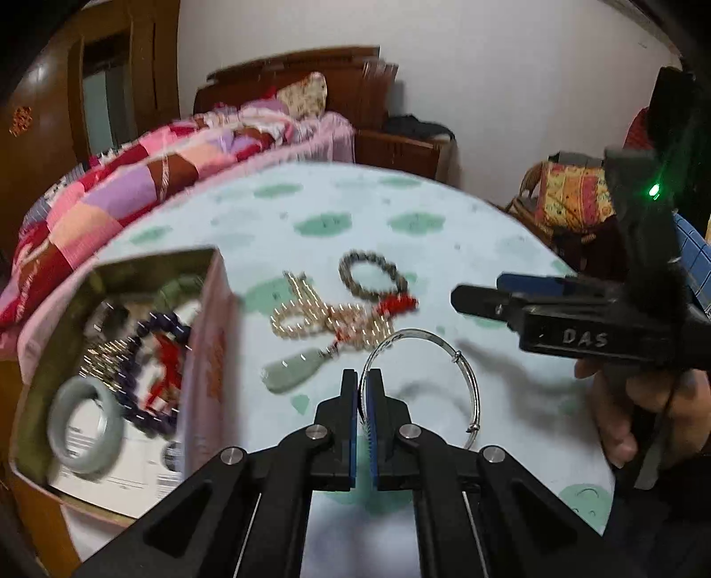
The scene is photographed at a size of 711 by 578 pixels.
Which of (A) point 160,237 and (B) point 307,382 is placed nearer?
(B) point 307,382

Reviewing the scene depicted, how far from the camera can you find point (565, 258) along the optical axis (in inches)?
29.65

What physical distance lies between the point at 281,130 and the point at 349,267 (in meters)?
1.240

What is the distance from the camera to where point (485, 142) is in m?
1.439

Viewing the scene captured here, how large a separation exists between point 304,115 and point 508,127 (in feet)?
4.271

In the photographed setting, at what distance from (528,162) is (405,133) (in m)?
0.854

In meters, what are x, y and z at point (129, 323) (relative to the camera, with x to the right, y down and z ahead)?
(-0.202, 0.015, 0.178)

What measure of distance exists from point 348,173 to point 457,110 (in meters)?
1.589

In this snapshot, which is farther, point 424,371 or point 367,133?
point 367,133

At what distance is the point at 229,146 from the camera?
3.058 ft

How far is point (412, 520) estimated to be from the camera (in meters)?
0.107

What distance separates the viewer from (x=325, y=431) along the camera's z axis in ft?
0.258

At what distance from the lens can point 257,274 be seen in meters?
0.240

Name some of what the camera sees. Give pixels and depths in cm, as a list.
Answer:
- tin (209, 338): 14.8 cm

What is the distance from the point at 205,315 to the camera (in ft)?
0.480

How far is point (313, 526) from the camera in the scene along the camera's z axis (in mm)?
103

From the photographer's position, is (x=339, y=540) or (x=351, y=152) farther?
(x=351, y=152)

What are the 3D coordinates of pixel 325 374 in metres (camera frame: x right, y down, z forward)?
(-0.021, 0.044, 0.173)
